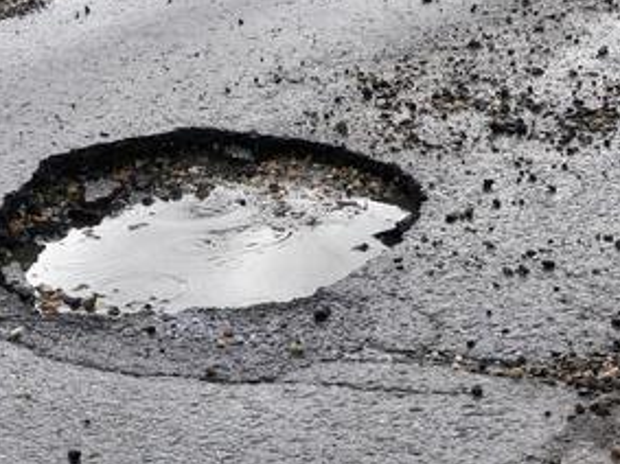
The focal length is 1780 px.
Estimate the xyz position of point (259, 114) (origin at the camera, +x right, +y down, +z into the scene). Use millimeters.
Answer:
(-164, -380, 5778)

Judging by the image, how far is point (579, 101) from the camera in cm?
586

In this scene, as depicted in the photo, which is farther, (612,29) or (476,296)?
(612,29)

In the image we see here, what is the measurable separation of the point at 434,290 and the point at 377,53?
1.95 m

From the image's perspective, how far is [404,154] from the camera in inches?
215

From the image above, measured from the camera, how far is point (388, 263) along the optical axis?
15.7 feet

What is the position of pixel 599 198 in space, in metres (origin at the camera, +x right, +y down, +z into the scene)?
(0.83, -0.10, 5.16)

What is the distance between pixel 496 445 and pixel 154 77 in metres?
2.68

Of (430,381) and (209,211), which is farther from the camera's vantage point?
(209,211)

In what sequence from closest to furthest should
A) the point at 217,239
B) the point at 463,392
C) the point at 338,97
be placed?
the point at 463,392, the point at 217,239, the point at 338,97

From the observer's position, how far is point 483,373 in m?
4.20

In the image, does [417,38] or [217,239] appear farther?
[417,38]

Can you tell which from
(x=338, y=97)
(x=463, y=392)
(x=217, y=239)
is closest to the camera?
(x=463, y=392)

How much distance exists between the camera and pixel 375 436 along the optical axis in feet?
12.9

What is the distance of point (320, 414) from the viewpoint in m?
4.04

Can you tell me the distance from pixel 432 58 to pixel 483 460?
2744mm

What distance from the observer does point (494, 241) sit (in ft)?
16.1

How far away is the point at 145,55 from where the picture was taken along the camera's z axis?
253 inches

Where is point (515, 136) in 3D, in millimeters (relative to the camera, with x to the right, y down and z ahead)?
(646, -299, 5604)

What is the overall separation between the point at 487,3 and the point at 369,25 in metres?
0.52

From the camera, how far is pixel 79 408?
4072 mm

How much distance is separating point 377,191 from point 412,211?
19cm

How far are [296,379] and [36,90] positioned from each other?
2232mm
